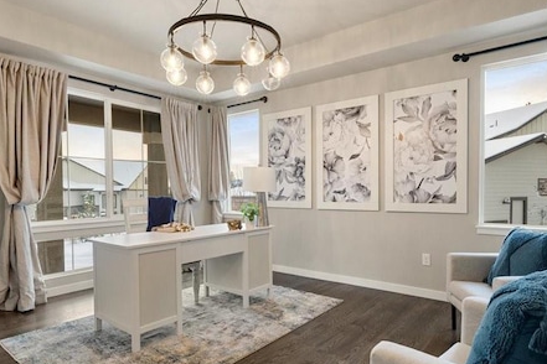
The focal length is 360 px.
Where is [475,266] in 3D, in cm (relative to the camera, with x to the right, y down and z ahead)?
(154, 65, 268)

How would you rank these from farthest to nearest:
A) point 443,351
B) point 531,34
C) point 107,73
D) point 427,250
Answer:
point 107,73 → point 427,250 → point 531,34 → point 443,351

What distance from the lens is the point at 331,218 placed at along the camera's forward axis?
4.46 metres

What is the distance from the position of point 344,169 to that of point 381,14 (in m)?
1.71

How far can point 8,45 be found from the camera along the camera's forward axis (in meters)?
3.49

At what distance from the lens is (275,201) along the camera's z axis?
4998 millimetres

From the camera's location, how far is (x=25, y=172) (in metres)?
3.63

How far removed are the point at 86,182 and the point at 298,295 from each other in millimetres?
2858

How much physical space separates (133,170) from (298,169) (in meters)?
2.21

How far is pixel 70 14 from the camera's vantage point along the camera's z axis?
3.55m

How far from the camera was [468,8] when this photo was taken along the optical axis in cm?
305

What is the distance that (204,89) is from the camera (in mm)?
2924

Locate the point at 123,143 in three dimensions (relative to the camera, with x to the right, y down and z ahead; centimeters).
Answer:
(-197, -51, 481)

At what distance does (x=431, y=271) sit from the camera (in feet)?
12.0

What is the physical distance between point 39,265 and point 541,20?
5.16 m

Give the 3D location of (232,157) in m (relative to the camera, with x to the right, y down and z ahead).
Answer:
(-0.64, -0.38, 5.75)

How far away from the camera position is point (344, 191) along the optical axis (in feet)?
14.2

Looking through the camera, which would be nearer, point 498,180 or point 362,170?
point 498,180

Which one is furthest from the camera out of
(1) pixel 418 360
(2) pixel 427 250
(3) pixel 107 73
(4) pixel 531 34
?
(3) pixel 107 73

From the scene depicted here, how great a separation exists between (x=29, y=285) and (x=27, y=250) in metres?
0.34

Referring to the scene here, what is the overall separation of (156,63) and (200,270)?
2.65 meters

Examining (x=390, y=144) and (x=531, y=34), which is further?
(x=390, y=144)

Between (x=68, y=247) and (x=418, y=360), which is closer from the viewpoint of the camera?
(x=418, y=360)
